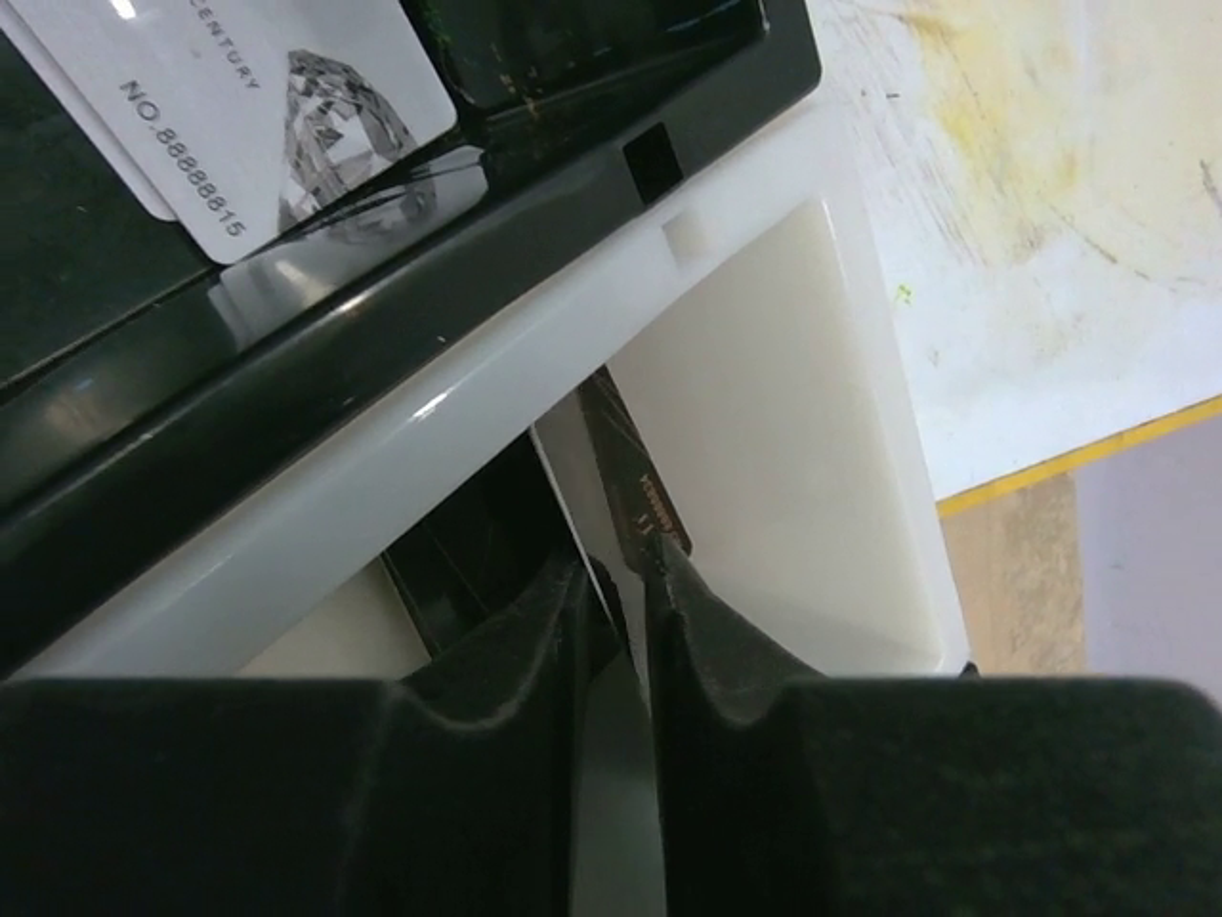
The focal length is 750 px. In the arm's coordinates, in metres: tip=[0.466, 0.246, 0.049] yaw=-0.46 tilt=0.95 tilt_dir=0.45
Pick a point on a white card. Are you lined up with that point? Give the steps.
White card: pixel (256, 109)
Spot straight below the gripper: (547, 523)
Error right in the image ~ -0.053 m
Error up in the image ~ 0.080 m
Image right, in the arm's axes = (cos(yaw), sin(yaw)) = (cos(-0.46), sin(-0.46)) = (0.896, -0.444)
Image up, in the arm's axes = (-sin(yaw), cos(yaw)) = (0.444, 0.896)
Move = error right * image right + error up * image up = -0.053 * (0.896, -0.444) + 0.080 * (0.444, 0.896) = (-0.012, 0.095) m
New position = tip + move = (0.466, 0.246) + (-0.012, 0.095) = (0.454, 0.341) m
Distance to move = sqrt((-0.012)**2 + 0.095**2) = 0.096 m
Lined up (within 0.02 m)? 0.096 >= 0.02, so no
